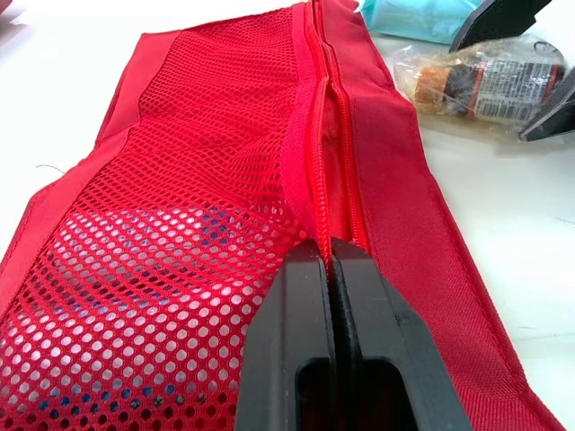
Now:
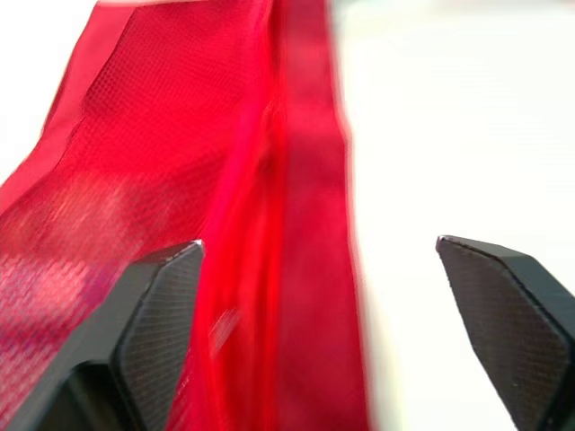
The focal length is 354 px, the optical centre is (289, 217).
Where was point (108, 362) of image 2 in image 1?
on the gripper
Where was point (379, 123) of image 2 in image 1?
[549, 228]
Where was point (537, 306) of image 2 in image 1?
on the gripper
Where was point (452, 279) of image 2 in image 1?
on the gripper
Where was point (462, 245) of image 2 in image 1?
on the gripper
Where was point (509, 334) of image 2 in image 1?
on the gripper
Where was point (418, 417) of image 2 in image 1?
out of view
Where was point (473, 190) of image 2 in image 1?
out of view
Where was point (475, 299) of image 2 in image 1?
on the gripper
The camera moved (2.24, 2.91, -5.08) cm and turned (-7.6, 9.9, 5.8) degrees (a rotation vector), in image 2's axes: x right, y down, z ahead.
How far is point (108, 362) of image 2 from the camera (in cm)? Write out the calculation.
Match in image 1: it moves with the camera, so can't triangulate
Depth by eye ≈ 5.5 cm
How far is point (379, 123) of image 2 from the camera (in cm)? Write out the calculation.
Match in image 1: (549, 228)
Lens distortion: small
Corrected for the turn = (549, 228) rotated by (7.6, -9.9, -5.8) degrees = (464, 161)
Parallax in x = 464 - 379 = 85 px
Pixels from centre = 464 - 289 = 175 px
Depth = (focal length * move right - pixels from centre * move ahead) / parallax = (354 * 2.24 - 175 * (-5.08)) / 85 = (792.96 - (-889)) / 85 = 1681.96 / 85 = 19.8 cm
